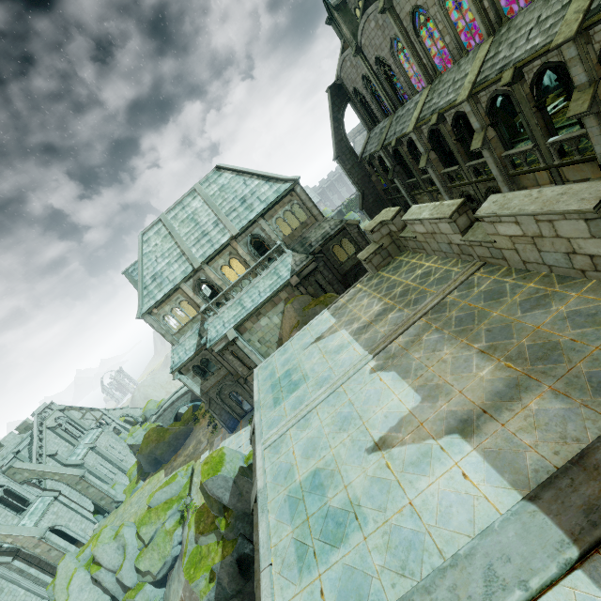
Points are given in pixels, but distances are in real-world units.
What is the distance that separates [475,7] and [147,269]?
29859 mm

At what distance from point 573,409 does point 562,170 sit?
17.6 metres

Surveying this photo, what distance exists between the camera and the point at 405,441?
233 inches

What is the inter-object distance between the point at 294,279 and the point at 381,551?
2101 cm

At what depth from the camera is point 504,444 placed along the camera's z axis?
471 cm

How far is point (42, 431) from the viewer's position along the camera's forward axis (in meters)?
39.3

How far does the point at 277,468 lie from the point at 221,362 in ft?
70.8

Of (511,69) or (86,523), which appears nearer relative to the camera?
(511,69)

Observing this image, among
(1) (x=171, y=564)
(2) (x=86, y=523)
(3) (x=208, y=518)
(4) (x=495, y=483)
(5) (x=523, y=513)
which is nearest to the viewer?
(5) (x=523, y=513)

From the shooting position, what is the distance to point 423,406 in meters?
6.25

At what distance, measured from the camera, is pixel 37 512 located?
104 feet

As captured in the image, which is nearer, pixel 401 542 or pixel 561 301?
pixel 401 542

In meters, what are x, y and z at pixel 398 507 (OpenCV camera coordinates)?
(1.65, 3.48, 5.05)

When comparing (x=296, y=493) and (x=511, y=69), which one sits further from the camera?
(x=511, y=69)

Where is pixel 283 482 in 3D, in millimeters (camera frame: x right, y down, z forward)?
(-420, 4391, 7262)

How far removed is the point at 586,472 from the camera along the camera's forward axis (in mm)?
3832

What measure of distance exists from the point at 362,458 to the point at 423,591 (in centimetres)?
235

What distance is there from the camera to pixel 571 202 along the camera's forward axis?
529cm

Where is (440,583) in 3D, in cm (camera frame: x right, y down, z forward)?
(184, 372, 395)

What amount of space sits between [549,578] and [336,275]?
25.3 m

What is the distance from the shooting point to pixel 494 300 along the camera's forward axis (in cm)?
721

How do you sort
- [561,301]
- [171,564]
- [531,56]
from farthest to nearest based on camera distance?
[171,564], [531,56], [561,301]

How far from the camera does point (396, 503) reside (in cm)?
511
